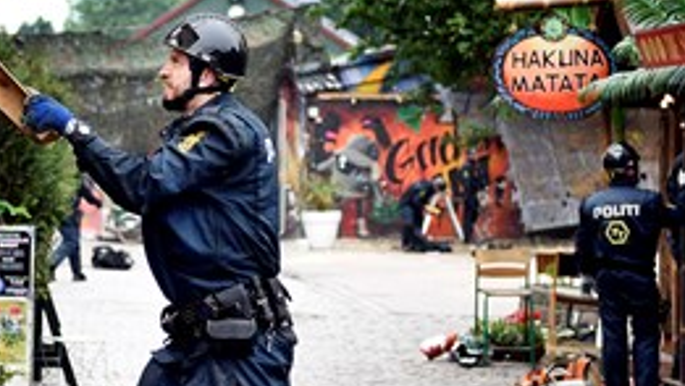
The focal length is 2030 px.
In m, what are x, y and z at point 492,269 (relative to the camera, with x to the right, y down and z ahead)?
(1.52, 0.78, 20.88)

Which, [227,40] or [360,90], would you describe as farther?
[360,90]

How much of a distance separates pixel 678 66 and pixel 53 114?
963 cm

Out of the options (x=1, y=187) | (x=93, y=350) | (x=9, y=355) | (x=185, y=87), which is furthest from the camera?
(x=93, y=350)

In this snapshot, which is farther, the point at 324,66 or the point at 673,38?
the point at 324,66

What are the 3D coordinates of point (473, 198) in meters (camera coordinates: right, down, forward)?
(3.04, 0.12, 47.58)

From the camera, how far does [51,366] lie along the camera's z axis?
17.6 metres

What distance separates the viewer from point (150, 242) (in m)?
7.57

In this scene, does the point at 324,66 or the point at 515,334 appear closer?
the point at 515,334

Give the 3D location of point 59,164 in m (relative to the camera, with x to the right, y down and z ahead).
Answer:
(-2.25, -0.23, 16.04)

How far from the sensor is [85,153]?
727 centimetres

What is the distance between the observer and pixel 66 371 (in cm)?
1665

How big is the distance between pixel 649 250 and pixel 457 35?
14760mm

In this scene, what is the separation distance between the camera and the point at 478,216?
159ft

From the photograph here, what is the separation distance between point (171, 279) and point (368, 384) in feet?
35.5

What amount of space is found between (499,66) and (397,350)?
11.2ft

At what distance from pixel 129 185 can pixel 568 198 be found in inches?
1010

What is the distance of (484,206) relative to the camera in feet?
159

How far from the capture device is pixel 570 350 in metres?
20.3

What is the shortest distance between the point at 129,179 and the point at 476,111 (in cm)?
2920

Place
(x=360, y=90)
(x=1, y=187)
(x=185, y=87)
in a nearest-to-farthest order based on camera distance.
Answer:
(x=185, y=87)
(x=1, y=187)
(x=360, y=90)

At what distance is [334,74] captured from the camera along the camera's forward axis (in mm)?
52052

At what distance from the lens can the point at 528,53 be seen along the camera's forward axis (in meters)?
20.1
